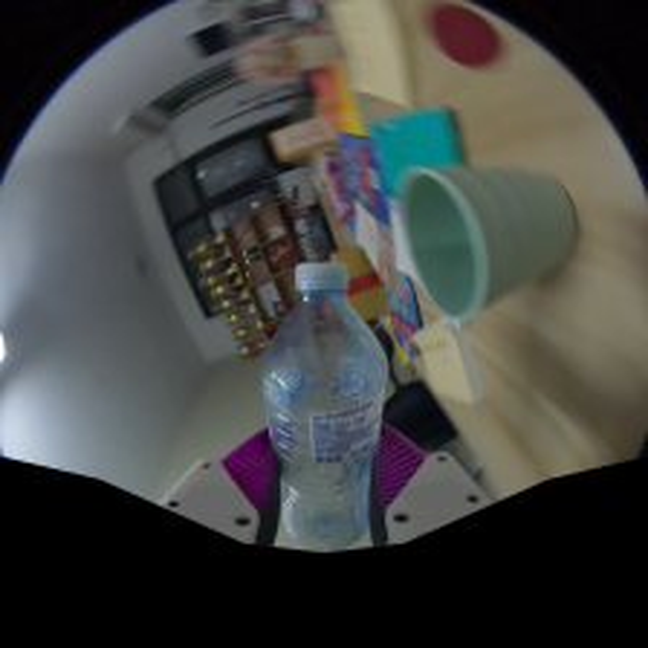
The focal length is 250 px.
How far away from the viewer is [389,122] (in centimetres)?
24.7

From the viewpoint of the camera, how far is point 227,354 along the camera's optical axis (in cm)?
368.9

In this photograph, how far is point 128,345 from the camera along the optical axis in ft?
7.217

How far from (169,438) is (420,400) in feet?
8.882

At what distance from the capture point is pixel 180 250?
119.74 inches

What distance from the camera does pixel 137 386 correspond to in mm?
2141

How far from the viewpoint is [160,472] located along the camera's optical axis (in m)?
1.884

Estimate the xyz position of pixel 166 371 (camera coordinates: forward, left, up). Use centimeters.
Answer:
(271.4, 202.9, -62.6)

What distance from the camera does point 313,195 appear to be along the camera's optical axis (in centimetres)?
248.6

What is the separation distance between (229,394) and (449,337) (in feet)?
9.818

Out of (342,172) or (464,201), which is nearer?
(464,201)

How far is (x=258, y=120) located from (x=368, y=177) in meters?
3.333

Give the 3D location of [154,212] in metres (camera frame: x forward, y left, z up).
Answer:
(2.751, 2.465, 1.587)

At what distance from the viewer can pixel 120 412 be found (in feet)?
5.728

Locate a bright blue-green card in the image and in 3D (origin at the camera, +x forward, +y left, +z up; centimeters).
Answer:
(415,140), at (22.1, -10.4, 21.1)

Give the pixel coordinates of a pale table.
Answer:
[551, 377]

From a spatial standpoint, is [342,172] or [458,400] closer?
[458,400]

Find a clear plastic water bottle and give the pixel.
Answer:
[322,391]

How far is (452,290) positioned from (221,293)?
3345mm

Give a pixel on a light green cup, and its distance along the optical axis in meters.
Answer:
[487,232], 0.086 meters

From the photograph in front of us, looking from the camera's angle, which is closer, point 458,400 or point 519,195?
point 519,195
